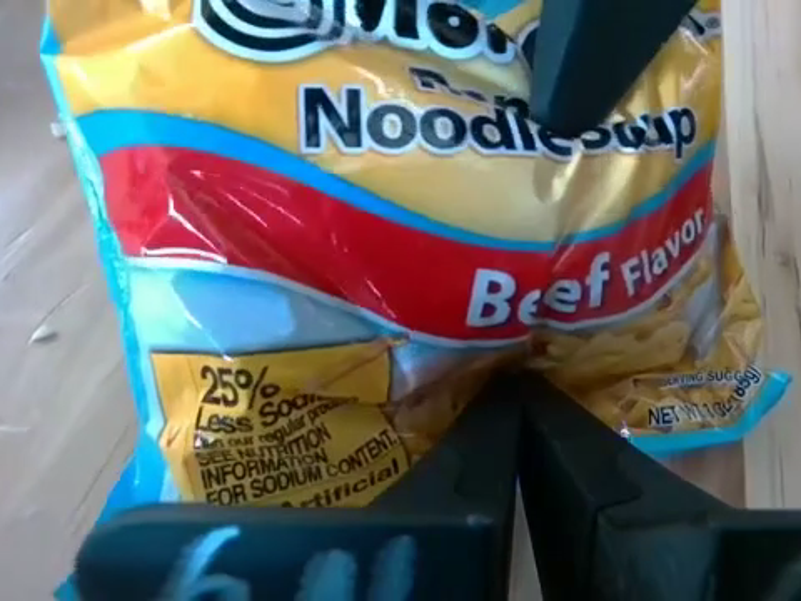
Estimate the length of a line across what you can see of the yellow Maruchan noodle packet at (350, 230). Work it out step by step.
Physical size ≈ 9.5 cm
Edge pixels: (108, 268), (710, 174)
Size in pixels = sqrt((710 - 108)^2 + (268 - 174)^2) = 609 px
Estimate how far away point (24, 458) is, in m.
0.09
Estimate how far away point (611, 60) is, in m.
0.07
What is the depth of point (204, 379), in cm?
7.1
